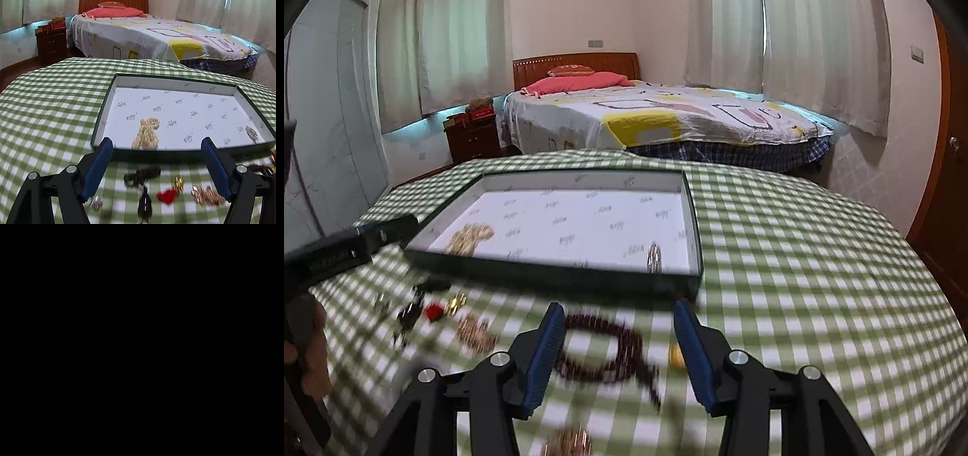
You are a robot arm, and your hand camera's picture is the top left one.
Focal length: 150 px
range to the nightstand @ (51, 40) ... 157.5cm
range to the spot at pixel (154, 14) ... 231.9cm
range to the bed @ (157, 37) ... 57.0cm
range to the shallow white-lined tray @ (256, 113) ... 25.6cm
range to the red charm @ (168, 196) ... 15.3cm
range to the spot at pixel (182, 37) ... 65.0cm
